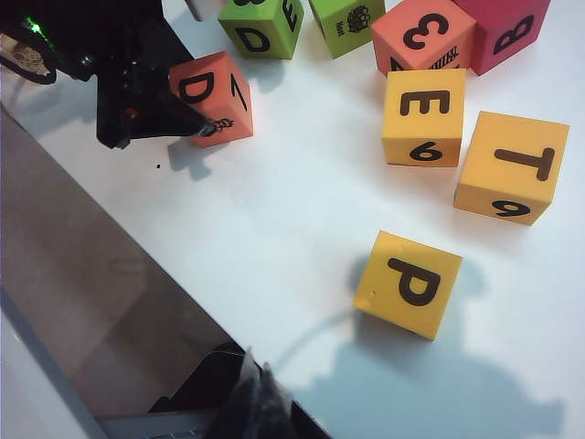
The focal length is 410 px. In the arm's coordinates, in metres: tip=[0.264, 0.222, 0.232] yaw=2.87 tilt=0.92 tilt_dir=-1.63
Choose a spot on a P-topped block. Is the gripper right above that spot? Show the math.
P-topped block: pixel (409, 276)
Going straight down, the gripper lands at: (368, 372)
Offset right in the picture ~ 0.033 m
Offset up in the picture ~ 0.055 m
Picture right, in the arm's axes = (cos(yaw), sin(yaw)) = (cos(2.87), sin(2.87)) = (-0.963, 0.268)
Picture up, in the arm's axes = (-sin(yaw), cos(yaw)) = (-0.268, -0.963)
Move = offset right * picture right + offset up * picture up = 0.033 * (-0.963, 0.268) + 0.055 * (-0.268, -0.963) = (-0.047, -0.044) m
New position = tip + move = (0.264, 0.222) + (-0.047, -0.044) = (0.217, 0.178) m
Length of the move = sqrt((-0.047)**2 + (-0.044)**2) = 0.064 m
Lined up (within 0.02 m)? 0.064 >= 0.02, so no
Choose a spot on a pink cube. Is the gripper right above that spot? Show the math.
Pink cube: pixel (508, 23)
Going straight down, the gripper lands at: (368, 372)
Offset right in the picture ~ 0.108 m
Offset up in the picture ~ 0.222 m
Picture right, in the arm's axes = (cos(yaw), sin(yaw)) = (cos(2.87), sin(2.87)) = (-0.963, 0.268)
Picture up, in the arm's axes = (-sin(yaw), cos(yaw)) = (-0.268, -0.963)
Move = offset right * picture right + offset up * picture up = 0.108 * (-0.963, 0.268) + 0.222 * (-0.268, -0.963) = (-0.164, -0.185) m
New position = tip + move = (0.264, 0.222) + (-0.164, -0.185) = (0.100, 0.037) m
Length of the move = sqrt((-0.164)**2 + (-0.185)**2) = 0.247 m
Lined up (within 0.02 m)? 0.247 >= 0.02, so no
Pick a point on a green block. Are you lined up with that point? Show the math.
Green block: pixel (262, 29)
Going straight down, the gripper lands at: (368, 372)
Offset right in the picture ~ -0.070 m
Offset up in the picture ~ 0.263 m
Picture right, in the arm's axes = (cos(yaw), sin(yaw)) = (cos(2.87), sin(2.87)) = (-0.963, 0.268)
Picture up, in the arm's axes = (-sin(yaw), cos(yaw)) = (-0.268, -0.963)
Move = offset right * picture right + offset up * picture up = -0.070 * (-0.963, 0.268) + 0.263 * (-0.268, -0.963) = (-0.003, -0.272) m
New position = tip + move = (0.264, 0.222) + (-0.003, -0.272) = (0.261, -0.050) m
Length of the move = sqrt((-0.003)**2 + (-0.272)**2) = 0.272 m
Lined up (within 0.02 m)? 0.272 >= 0.02, so no
